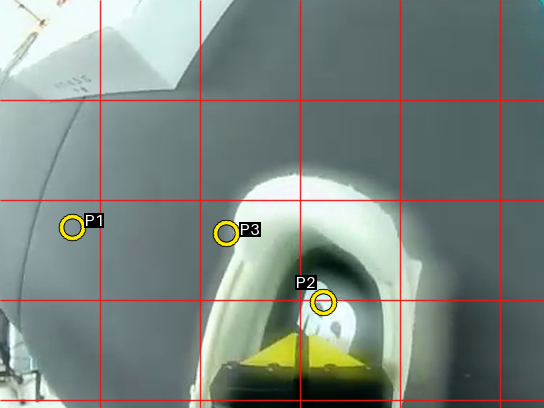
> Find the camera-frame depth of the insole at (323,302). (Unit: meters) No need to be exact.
0.11
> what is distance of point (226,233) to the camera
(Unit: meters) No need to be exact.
0.21
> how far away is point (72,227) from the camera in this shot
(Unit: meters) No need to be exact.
0.28
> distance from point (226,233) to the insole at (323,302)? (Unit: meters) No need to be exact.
0.11
